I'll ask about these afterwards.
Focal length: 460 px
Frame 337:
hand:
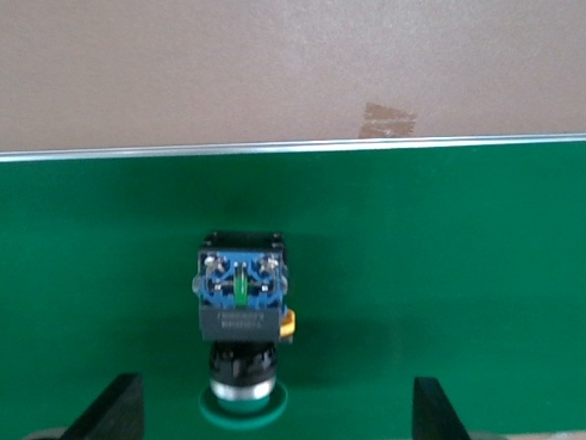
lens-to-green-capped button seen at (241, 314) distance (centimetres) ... 17.6
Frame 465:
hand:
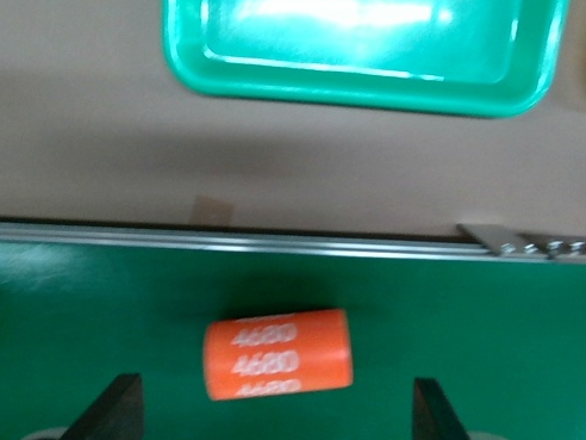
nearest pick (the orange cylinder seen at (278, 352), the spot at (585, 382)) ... orange cylinder seen at (278, 352)
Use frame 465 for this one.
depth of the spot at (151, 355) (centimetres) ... 30.1
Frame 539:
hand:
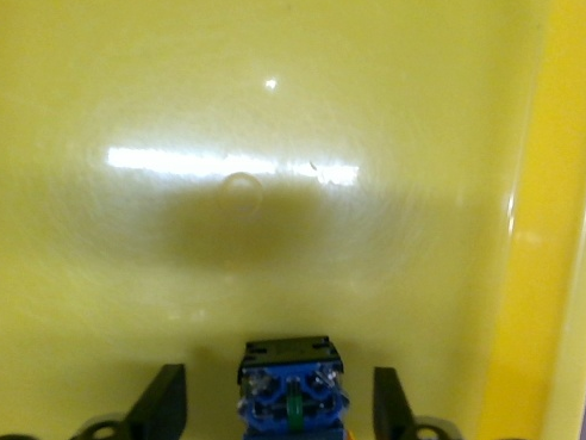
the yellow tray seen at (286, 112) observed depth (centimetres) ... 17.3
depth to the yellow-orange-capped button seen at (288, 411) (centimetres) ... 15.2
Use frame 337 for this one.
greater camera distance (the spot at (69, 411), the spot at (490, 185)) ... spot at (69, 411)
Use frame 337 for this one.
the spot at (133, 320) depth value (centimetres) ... 21.6
